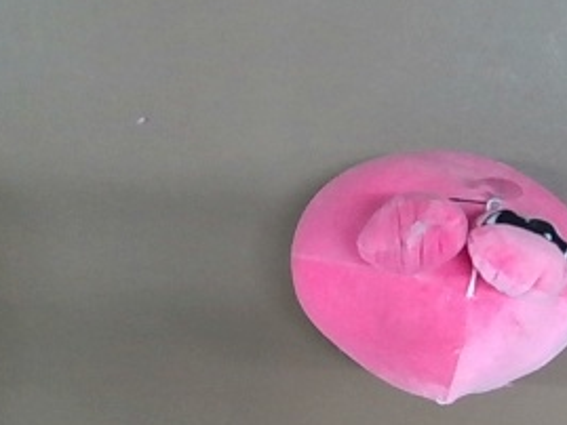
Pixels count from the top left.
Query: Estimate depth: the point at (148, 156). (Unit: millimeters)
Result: 607 millimeters
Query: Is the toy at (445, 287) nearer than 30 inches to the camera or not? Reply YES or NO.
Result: YES
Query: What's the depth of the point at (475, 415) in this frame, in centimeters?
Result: 57.9 centimeters
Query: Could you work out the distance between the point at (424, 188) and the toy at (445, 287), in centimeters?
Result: 6.1 centimeters
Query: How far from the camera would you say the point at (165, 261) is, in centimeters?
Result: 61.5 centimeters
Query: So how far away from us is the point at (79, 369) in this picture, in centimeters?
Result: 64.1 centimeters
